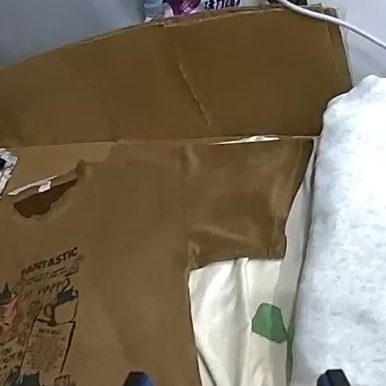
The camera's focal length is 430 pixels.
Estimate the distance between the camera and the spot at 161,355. Roughly 0.469 m from the viewpoint.
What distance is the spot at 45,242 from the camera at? Somewhere near 0.634 m.
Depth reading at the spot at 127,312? Close to 0.518 m.
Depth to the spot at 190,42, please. Roughly 0.589 m.
